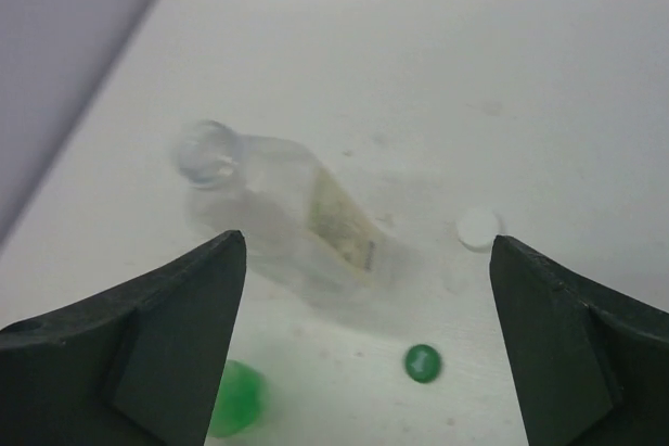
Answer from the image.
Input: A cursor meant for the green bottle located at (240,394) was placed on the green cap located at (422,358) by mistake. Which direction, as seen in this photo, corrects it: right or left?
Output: left
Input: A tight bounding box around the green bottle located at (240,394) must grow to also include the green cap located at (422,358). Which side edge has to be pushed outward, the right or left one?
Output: right
